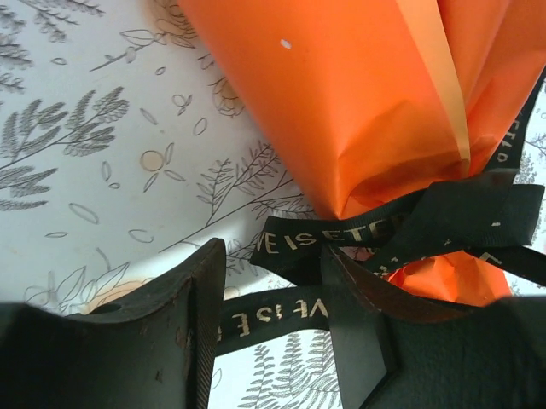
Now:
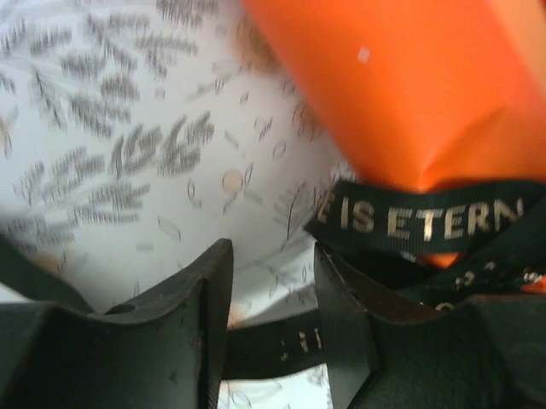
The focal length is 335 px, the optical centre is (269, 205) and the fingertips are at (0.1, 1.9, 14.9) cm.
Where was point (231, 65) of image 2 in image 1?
[143, 34]
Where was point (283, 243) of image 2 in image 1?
[208, 220]
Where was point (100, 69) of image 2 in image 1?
out of view
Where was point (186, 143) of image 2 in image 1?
[96, 121]
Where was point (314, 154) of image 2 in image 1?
[235, 132]
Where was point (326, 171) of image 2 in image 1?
[247, 148]
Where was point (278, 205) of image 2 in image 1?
[201, 184]
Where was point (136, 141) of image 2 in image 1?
[35, 118]
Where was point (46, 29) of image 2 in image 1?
out of view
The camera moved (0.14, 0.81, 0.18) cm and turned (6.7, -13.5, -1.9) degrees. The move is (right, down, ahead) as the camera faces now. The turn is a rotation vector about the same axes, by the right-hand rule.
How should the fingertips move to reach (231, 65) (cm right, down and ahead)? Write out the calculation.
Same point in image 1: (143, 34)
Lens distortion: small
With the camera's turn undone = (143, 34) rotated by (-6.7, 13.5, 1.9) degrees = (236, 86)
Disparity in y = 86 − 65 = 21 px
Pixels from centre = 86 − 205 = -119 px
Depth = (focal length × move down − pixels from centre × move ahead) ÷ disparity = (335 × 0.81 − (-119) × 0.18) ÷ 21 = (271.35 − (-21.42)) ÷ 21 = 292.77 ÷ 21 = 13.9 cm
Right of the camera = (x − centre x) × depth ÷ focal length = (231 − 269) × 13.9 ÷ 335 = -1.6 cm
Down from the camera = (y − centre y) × depth ÷ focal length = (65 − 205) × 13.9 ÷ 335 = -5.8 cm
Offset = (right, down, depth) − fingertips = (-1.6, -5.8, 13.9) − (0.1, 1.9, 14.9) = (-1.7, -7.7, -1.0) cm
Between the fingers? no
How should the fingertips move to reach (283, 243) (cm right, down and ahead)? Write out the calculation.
Same point in image 1: (208, 220)
Lens distortion: small
With the camera's turn undone = (208, 220) rotated by (-6.7, 13.5, 1.9) degrees = (286, 259)
Disparity in y = 259 − 243 = 16 px
Pixels from centre = 259 − 205 = 54 px
Depth = (focal length × move down − pixels from centre × move ahead) ÷ disparity = (335 × 0.81 − 54 × 0.18) ÷ 16 = (271.35 − 9.72) ÷ 16 = 261.63 ÷ 16 = 16.4 cm
Right of the camera = (x − centre x) × depth ÷ focal length = (283 − 269) × 16.4 ÷ 335 = 0.7 cm
Down from the camera = (y − centre y) × depth ÷ focal length = (243 − 205) × 16.4 ÷ 335 = 1.9 cm
Offset = (right, down, depth) − fingertips = (0.7, 1.9, 16.4) − (0.1, 1.9, 14.9) = (0.6, 0.0, 1.5) cm
Between the fingers? maybe
